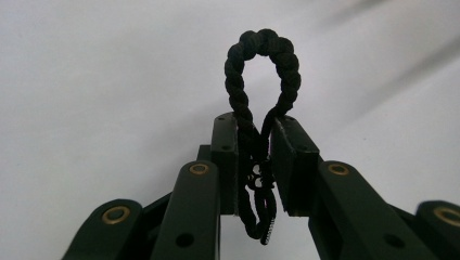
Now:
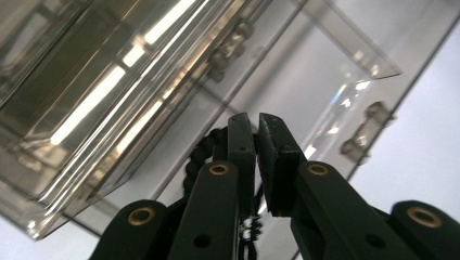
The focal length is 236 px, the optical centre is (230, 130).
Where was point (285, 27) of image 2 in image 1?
out of view
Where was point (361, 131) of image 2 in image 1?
out of view
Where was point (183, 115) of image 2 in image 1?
out of view
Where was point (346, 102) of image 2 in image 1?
out of view
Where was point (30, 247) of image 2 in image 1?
out of view
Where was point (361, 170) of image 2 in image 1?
out of view
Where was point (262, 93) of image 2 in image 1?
out of view
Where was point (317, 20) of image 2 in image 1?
out of view
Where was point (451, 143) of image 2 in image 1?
out of view
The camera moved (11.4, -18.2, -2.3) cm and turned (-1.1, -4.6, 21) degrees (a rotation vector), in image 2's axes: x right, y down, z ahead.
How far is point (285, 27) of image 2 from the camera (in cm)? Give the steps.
Match in image 1: out of view, so can't triangulate
Estimated depth ≈ 19.8 cm
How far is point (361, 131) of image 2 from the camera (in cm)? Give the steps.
Match in image 1: out of view, so can't triangulate
Estimated depth ≈ 12.1 cm
